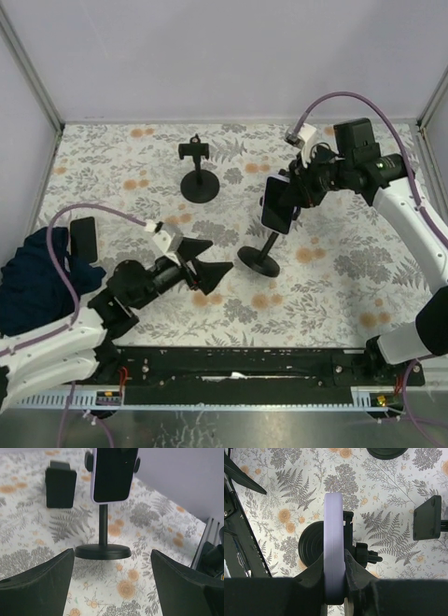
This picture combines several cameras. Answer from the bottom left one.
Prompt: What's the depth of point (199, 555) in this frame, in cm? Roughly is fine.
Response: It's roughly 47 cm from the lens.

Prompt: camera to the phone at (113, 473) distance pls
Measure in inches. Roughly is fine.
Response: Depth: 9 in.

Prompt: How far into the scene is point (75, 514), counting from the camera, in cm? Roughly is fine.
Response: 43 cm or so.

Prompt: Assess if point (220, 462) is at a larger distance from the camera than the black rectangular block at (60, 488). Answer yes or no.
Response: Yes.

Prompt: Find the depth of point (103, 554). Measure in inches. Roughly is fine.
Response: It's about 10 in away.

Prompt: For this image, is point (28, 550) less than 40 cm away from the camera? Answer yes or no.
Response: Yes.

